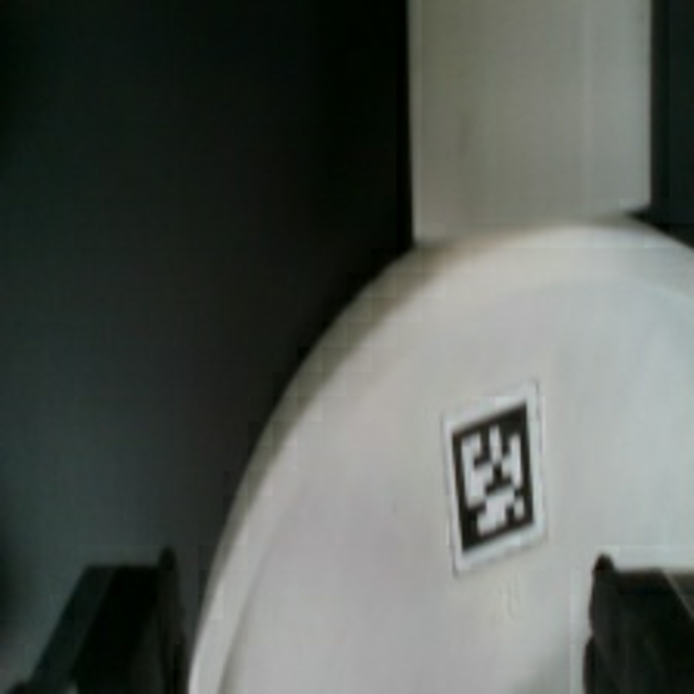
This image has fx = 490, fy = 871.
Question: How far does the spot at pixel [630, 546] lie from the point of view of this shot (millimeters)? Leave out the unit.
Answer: 140

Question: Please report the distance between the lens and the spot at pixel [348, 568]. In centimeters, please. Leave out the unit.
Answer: 13.4

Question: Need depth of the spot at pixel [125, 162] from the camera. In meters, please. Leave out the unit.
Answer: 0.117

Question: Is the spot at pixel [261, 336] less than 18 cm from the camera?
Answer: Yes

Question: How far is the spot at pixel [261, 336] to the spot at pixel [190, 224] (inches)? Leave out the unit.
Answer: 0.9

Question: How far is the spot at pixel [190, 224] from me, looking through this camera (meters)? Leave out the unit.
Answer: 0.122

